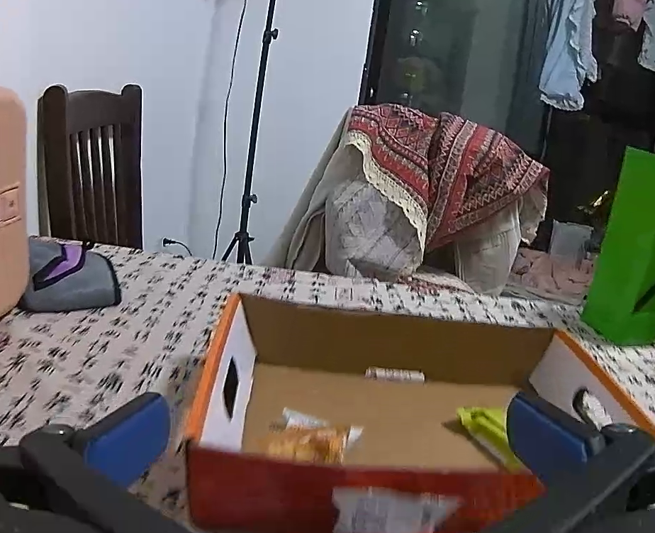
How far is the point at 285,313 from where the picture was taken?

About 48.8 cm.

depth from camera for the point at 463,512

About 29.0 cm.

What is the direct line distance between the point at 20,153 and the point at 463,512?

About 49.5 cm.

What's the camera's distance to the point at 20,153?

About 45.6 cm.

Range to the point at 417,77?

About 201.0 cm.

